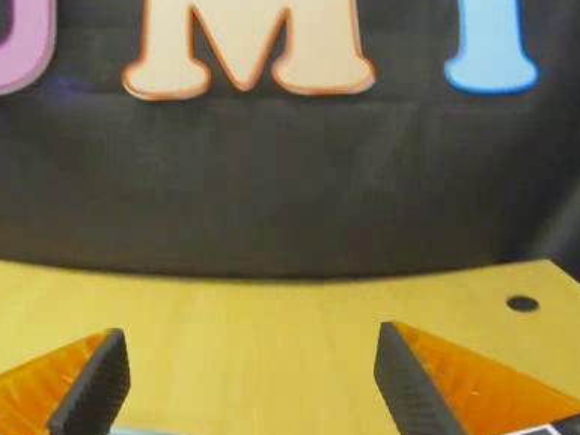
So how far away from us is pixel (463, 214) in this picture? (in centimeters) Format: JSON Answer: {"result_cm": 74.8}
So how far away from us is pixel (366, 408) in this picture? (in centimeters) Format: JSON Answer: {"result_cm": 46.8}
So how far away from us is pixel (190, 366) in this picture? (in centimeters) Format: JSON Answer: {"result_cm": 52.5}
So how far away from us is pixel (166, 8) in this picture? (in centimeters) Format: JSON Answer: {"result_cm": 56.6}
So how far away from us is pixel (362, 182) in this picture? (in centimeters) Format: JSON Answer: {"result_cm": 70.3}
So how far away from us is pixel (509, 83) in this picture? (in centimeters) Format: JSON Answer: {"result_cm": 67.1}
